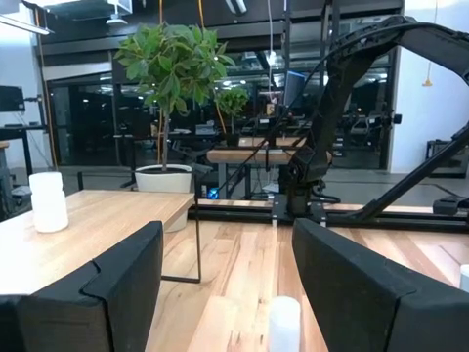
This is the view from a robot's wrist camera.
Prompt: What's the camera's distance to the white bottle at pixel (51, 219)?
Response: 333 millimeters

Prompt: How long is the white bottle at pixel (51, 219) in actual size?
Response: 64 millimeters

